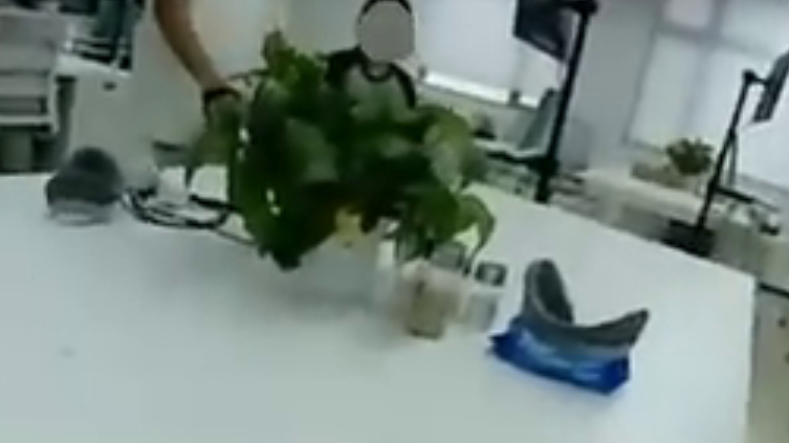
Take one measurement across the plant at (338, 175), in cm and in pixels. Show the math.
Real span ≈ 38.6 cm
Endpoints: (208, 120), (486, 239)
Apparent span = √((486 - 208)² + (239 - 120)²) = 302 px
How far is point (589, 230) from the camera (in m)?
1.88
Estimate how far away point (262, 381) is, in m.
0.62
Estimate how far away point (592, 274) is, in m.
1.38
